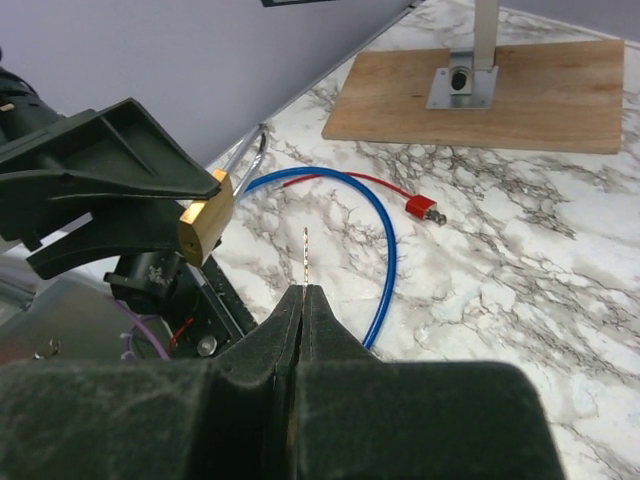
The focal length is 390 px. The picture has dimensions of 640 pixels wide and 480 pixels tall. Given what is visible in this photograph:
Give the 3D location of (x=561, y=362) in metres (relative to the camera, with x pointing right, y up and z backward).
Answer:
(0.257, -0.130, -0.418)

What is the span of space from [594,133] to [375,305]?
381 mm

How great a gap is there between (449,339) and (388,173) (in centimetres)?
27.6

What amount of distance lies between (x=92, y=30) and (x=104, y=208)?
44.1 centimetres

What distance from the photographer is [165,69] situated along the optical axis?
25.84 inches

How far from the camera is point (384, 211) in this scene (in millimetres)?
579

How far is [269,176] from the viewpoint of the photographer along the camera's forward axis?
2.237 feet

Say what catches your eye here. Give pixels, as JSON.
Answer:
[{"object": "blue cable", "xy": [390, 251]}, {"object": "key", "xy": [305, 250]}]

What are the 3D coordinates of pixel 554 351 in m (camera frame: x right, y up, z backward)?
(0.254, -0.120, -0.426)

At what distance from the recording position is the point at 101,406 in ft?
0.10

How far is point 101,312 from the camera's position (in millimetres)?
654

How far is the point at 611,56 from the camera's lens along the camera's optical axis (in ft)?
1.93

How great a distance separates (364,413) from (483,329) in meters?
0.48

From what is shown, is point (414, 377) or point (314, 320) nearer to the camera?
point (414, 377)

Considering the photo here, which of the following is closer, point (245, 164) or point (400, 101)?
point (400, 101)

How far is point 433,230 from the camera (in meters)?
0.55

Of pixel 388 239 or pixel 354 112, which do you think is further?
pixel 354 112

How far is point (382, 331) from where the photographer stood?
0.50m
